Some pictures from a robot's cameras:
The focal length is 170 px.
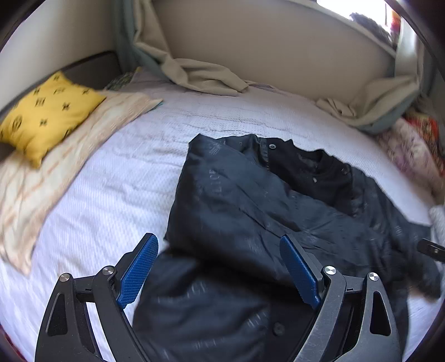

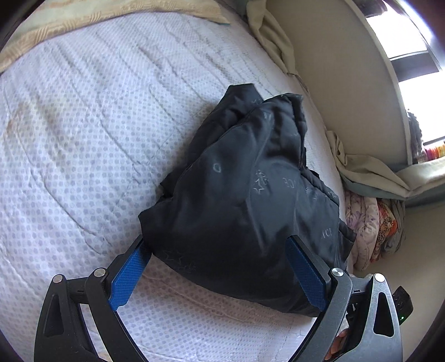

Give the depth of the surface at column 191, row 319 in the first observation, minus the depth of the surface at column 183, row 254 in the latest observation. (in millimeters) 28 mm
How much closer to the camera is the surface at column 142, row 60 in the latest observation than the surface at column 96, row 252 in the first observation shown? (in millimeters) 34 mm
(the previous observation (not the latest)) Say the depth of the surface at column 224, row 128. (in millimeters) 421 mm
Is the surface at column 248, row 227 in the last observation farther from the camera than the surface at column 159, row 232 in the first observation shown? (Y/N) N
